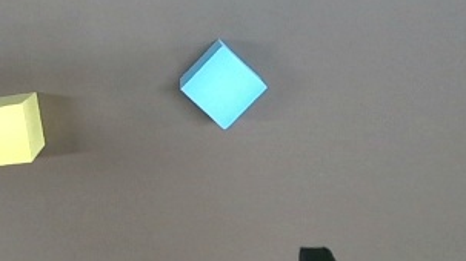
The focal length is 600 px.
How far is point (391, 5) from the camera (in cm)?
61.7
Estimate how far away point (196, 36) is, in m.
0.629
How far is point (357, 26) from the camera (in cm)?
62.1
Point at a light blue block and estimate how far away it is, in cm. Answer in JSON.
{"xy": [220, 86], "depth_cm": 57.8}
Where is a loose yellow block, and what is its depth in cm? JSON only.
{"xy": [3, 132], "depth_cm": 58.7}
